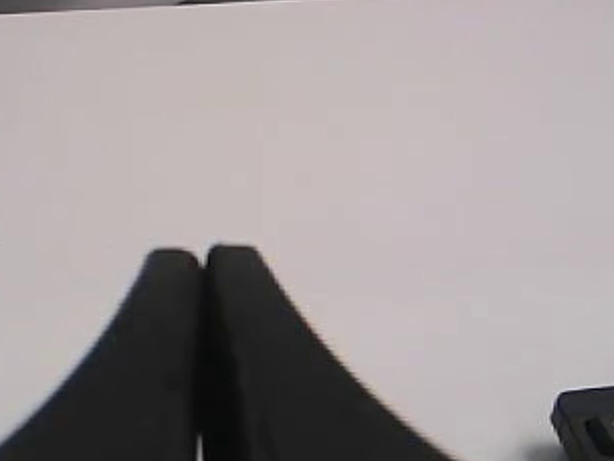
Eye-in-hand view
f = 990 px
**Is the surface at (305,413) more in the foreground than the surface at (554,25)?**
yes

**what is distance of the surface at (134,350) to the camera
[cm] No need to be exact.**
approximately 9 centimetres

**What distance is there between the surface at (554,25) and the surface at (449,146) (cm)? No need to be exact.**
approximately 15 centimetres

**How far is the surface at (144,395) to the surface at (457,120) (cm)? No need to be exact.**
approximately 45 centimetres

